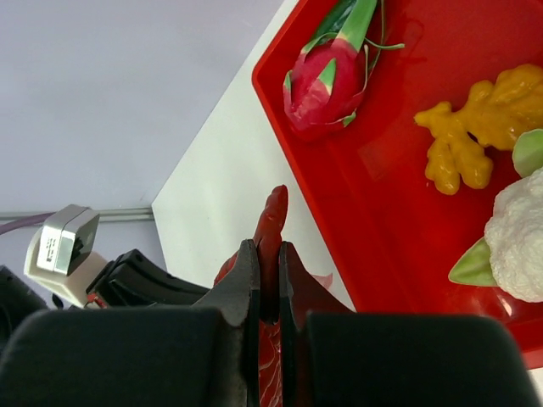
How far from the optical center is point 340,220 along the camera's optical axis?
39.7 centimetres

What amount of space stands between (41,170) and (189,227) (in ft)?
1.062

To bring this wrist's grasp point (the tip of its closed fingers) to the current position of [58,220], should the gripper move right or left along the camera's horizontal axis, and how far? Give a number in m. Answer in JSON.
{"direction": "left", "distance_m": 0.151}

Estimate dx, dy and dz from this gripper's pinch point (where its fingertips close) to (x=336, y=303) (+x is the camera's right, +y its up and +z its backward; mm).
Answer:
(17, -5, 65)

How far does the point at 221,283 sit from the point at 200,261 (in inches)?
26.75

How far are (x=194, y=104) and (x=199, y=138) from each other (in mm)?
93

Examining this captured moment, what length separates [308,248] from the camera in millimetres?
505

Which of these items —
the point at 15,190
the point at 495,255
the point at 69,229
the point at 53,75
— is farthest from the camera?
the point at 15,190

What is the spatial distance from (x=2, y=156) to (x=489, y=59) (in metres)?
0.767

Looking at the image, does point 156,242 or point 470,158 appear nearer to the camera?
point 470,158

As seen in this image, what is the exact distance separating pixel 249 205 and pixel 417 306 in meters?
0.334

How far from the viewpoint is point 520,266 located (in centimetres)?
24.1

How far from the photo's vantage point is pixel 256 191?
0.594 metres

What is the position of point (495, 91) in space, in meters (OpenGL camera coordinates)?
(0.196, 0.103, -0.292)

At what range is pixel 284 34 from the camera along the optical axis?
421 mm

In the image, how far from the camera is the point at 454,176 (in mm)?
327

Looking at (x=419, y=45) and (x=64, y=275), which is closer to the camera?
(x=64, y=275)

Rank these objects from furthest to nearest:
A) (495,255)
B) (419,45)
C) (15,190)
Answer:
(15,190) > (419,45) > (495,255)

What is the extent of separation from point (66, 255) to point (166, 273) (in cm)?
8.5

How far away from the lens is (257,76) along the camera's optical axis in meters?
0.463

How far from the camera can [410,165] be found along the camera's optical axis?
1.241ft

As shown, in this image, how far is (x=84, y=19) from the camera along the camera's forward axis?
0.446 meters

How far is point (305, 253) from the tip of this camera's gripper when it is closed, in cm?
36.7

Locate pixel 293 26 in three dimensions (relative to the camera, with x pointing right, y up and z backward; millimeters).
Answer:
(24, 227, -414)

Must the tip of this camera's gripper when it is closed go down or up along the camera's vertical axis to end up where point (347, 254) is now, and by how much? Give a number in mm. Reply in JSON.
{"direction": "down", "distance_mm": 34}

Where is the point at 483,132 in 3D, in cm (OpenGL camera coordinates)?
(19.0, 6.8, -30.1)
